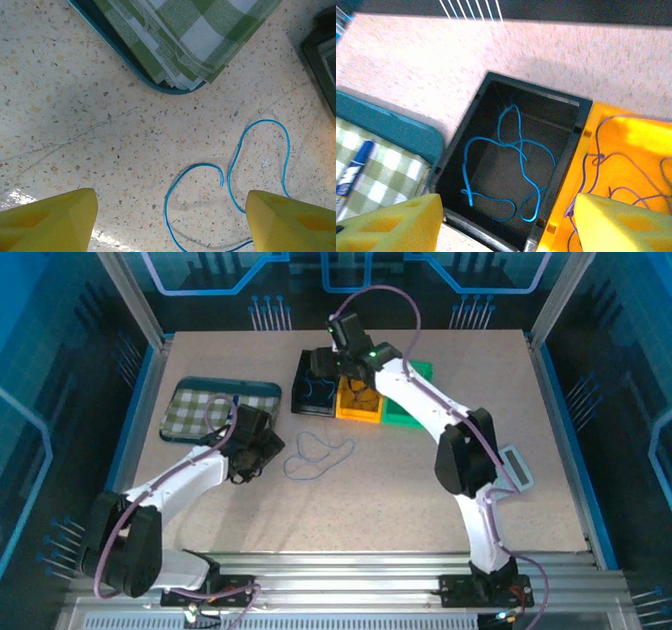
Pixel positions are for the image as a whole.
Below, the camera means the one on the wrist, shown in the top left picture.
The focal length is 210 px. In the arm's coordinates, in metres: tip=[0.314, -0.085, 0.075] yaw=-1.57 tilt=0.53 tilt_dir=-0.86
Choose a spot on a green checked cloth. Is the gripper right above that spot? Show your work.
Green checked cloth: pixel (210, 31)
Where the gripper would land: (136, 160)
Gap right in the image ≈ 0.054 m
Gap up in the image ≈ 0.094 m
Image right, in the arm's axes = (cos(yaw), sin(yaw)) = (cos(-1.57), sin(-1.57)) = (0.001, -1.000)
Image up, in the arm's axes = (-sin(yaw), cos(yaw)) = (1.000, 0.001)
Move = gap right · image right + gap up · image up = 0.054 · (0.001, -1.000) + 0.094 · (1.000, 0.001) = (0.094, -0.054) m
New position = tip + move = (0.314, -0.085) + (0.094, -0.054) = (0.408, -0.139) m
Distance to move = √(0.094² + (-0.054)²) = 0.108 m
Lined up (within 0.02 m)? 0.108 ≥ 0.02, so no
